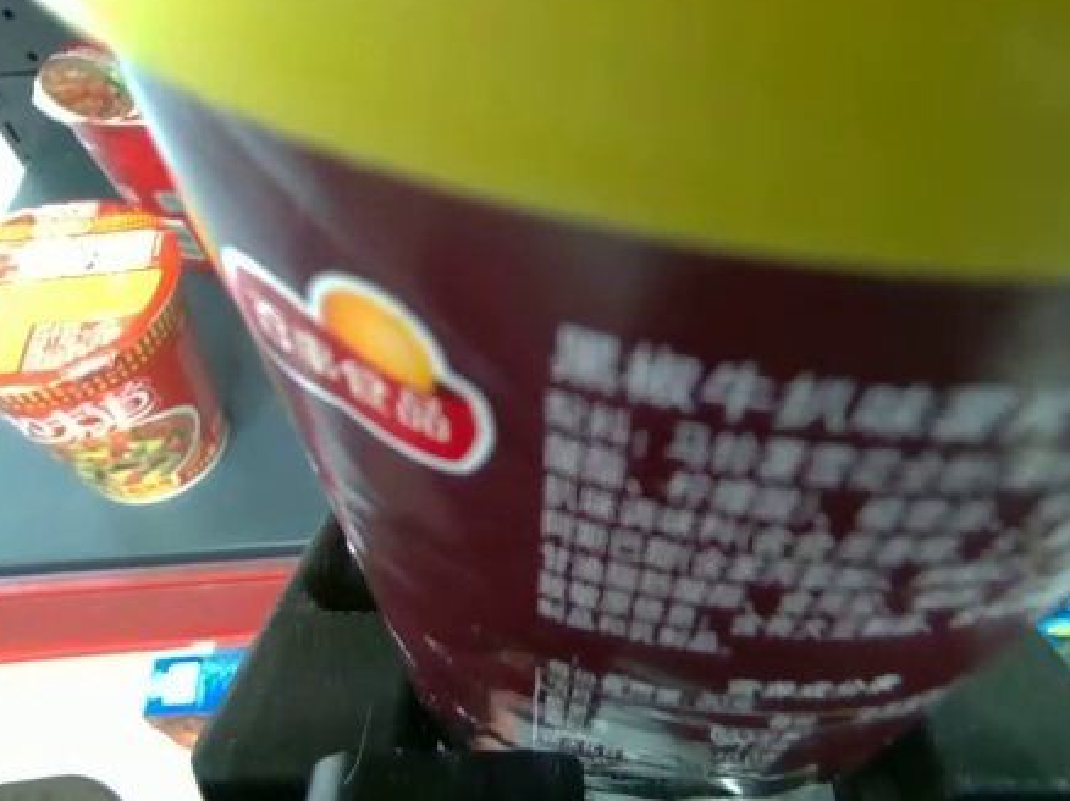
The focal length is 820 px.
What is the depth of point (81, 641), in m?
0.342
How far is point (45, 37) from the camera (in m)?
0.432
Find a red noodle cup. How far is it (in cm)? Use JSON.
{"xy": [64, 340], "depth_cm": 26.7}
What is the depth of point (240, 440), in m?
0.364
